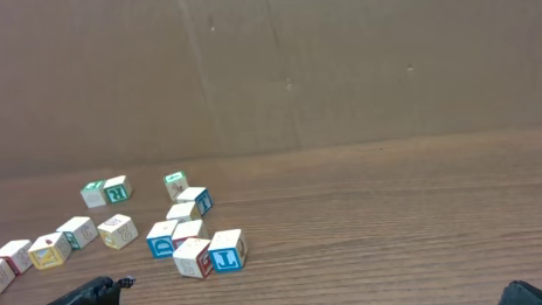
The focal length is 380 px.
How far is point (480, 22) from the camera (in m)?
0.527
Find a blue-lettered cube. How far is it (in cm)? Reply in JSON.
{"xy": [227, 249], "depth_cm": 38.5}
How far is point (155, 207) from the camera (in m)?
0.556
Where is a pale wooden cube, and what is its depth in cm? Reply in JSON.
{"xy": [118, 231], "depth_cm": 46.7}
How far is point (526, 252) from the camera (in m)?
0.342
